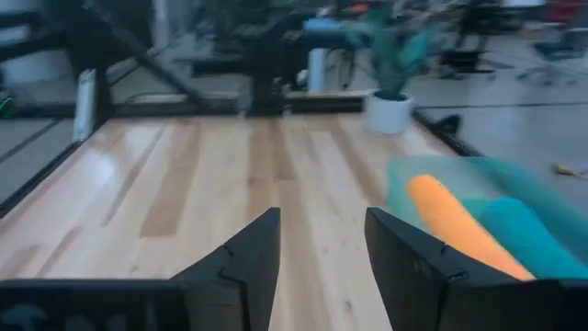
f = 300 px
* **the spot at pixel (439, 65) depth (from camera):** 170.9 in.
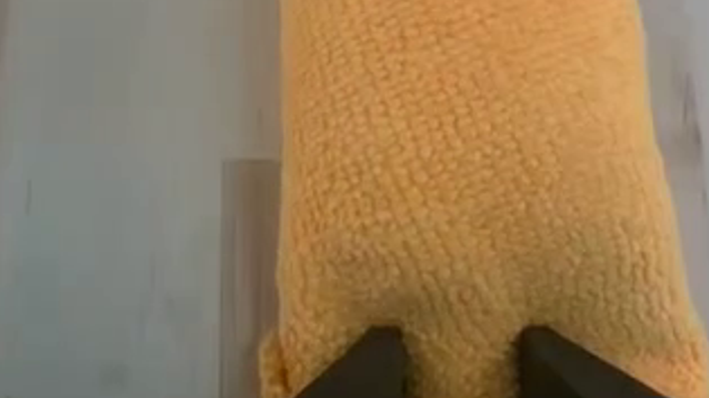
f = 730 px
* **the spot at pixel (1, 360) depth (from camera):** 3.5 in.
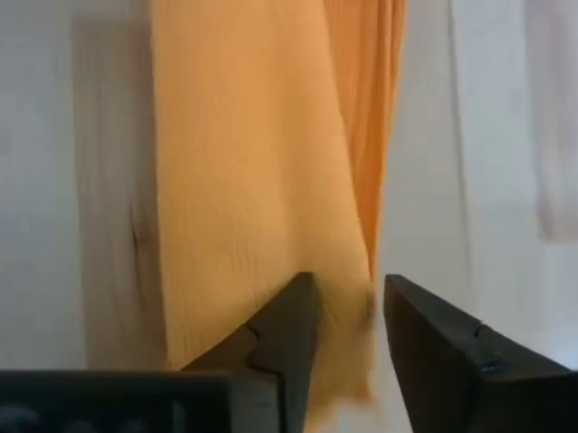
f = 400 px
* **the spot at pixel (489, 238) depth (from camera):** 5.7 in.
